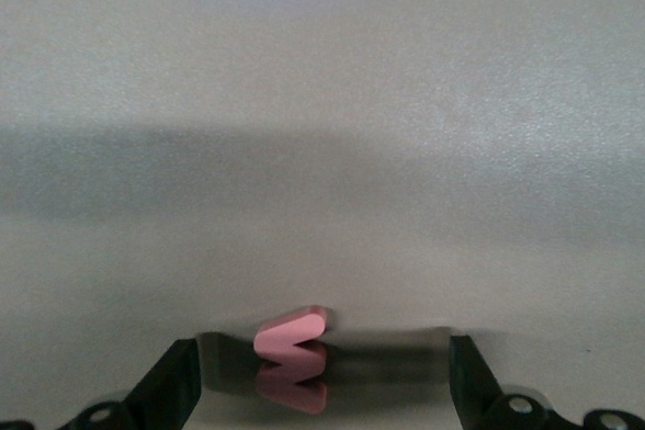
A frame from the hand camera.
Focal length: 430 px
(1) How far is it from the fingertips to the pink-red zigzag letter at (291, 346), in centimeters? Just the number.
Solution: 2.4
